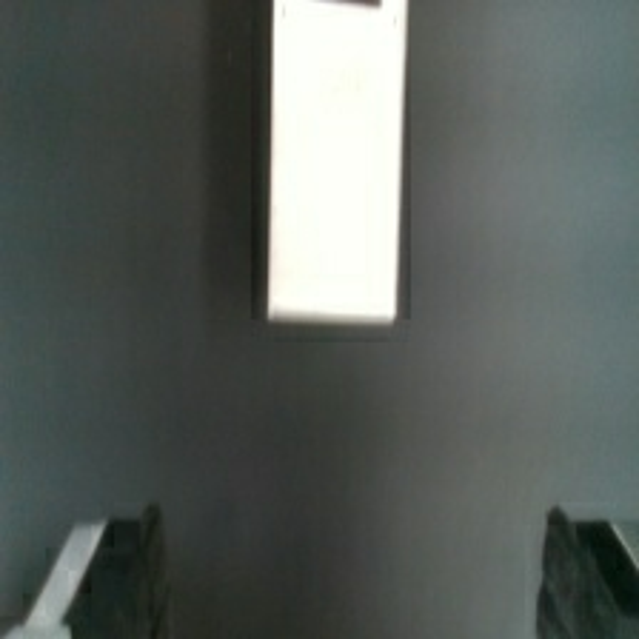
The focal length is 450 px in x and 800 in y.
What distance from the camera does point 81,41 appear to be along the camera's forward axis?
0.129 m

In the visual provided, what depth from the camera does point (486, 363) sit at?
0.146 m

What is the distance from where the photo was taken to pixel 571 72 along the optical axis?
147 millimetres

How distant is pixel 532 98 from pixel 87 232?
0.139m

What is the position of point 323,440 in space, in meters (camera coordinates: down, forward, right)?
(0.022, 0.140, 0.000)

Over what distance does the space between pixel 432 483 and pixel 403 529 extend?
0.012 metres

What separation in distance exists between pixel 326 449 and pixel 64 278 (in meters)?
0.082

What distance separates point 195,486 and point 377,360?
6.0 centimetres

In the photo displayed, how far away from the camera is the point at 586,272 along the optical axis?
150 mm

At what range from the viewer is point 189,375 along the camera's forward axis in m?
0.136

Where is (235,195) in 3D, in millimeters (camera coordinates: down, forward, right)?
(-20, 136, -27)

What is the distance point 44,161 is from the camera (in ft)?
0.425

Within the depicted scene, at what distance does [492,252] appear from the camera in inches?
5.74

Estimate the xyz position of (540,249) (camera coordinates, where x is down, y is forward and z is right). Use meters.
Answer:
(-0.012, 0.148, 0.071)

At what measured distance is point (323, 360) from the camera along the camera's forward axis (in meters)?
0.140

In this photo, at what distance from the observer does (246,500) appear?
0.453 feet

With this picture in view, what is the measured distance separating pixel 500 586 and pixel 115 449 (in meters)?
0.123

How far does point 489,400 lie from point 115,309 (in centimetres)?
11.7
